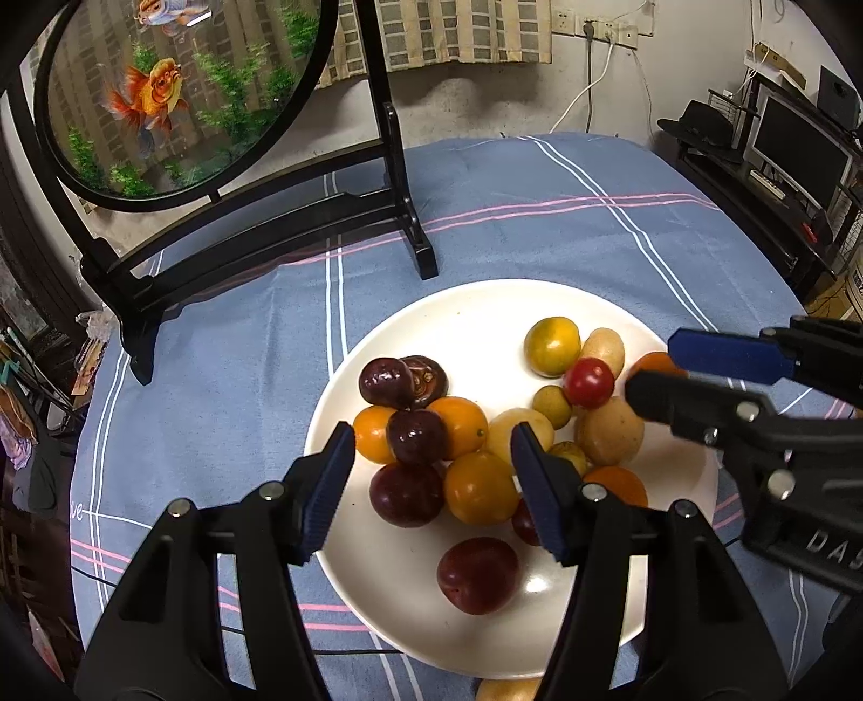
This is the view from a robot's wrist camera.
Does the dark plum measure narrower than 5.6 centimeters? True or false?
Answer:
True
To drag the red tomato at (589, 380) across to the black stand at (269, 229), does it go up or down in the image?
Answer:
Up
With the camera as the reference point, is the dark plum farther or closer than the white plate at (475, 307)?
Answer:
Closer
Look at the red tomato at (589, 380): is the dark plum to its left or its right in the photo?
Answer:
Left
